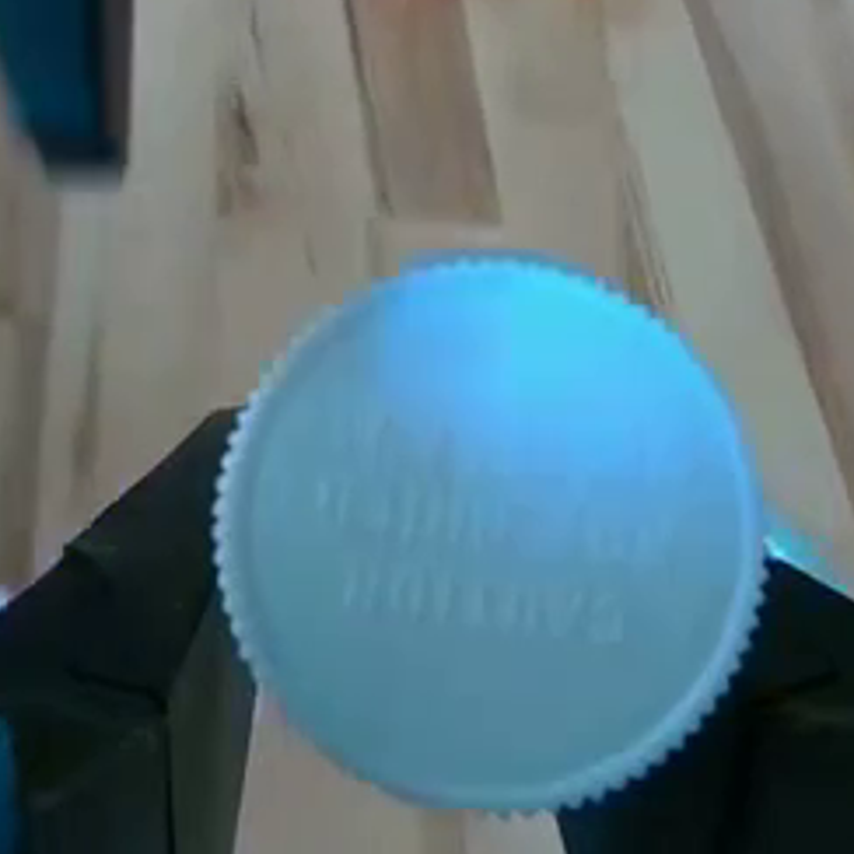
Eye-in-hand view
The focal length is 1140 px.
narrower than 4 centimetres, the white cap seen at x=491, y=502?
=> yes
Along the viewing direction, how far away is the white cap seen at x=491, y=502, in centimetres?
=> about 6.2 centimetres
